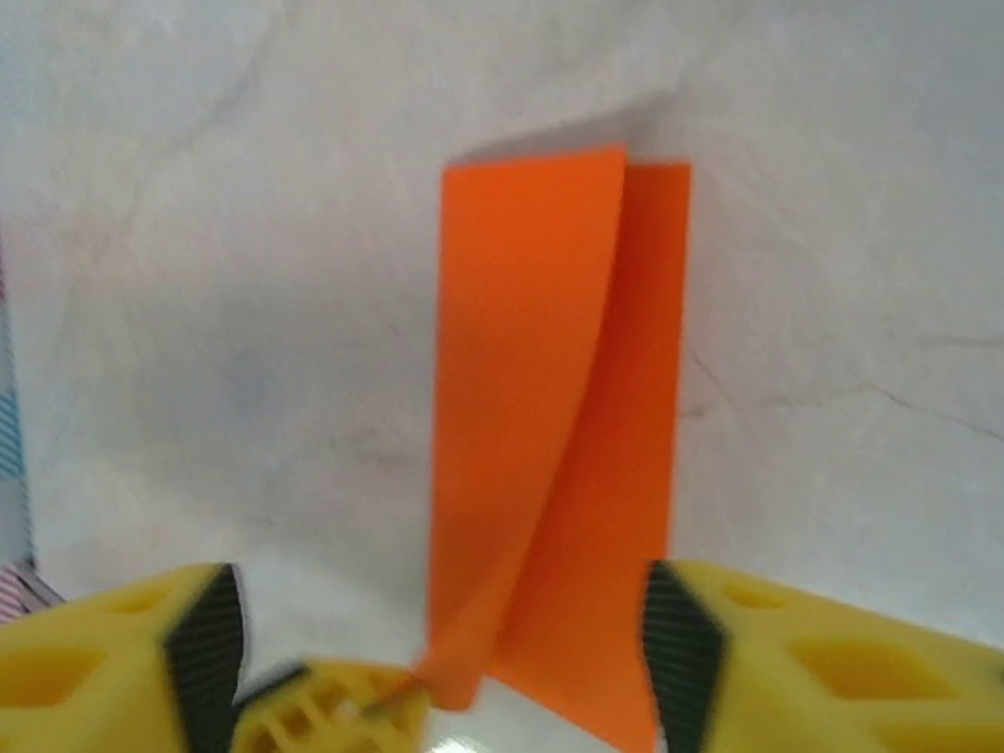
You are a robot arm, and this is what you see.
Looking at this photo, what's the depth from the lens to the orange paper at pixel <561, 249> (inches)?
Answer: Approximately 9.2 inches.
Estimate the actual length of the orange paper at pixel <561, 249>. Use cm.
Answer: It's 19.0 centimeters long.
